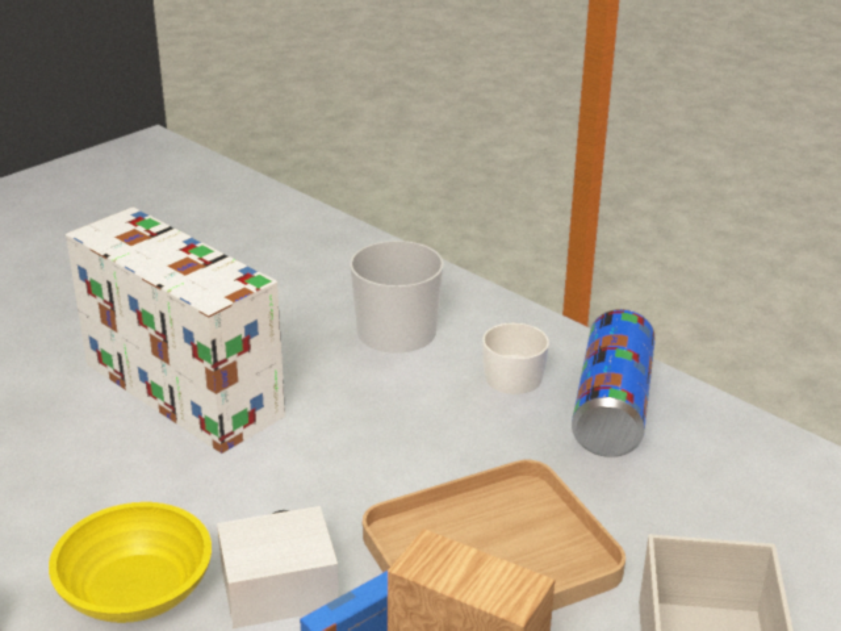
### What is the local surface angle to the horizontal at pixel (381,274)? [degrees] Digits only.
86

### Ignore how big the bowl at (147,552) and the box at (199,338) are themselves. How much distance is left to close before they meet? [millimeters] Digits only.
94

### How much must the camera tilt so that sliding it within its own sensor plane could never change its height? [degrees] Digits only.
58

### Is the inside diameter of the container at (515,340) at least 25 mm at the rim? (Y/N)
Y.

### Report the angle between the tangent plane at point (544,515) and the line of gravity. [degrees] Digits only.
90

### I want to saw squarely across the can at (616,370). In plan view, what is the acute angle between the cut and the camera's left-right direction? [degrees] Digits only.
12

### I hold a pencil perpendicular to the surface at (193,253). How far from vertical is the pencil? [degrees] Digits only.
0

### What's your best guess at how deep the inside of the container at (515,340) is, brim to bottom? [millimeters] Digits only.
29

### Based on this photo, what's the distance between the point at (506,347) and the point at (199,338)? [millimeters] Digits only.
269

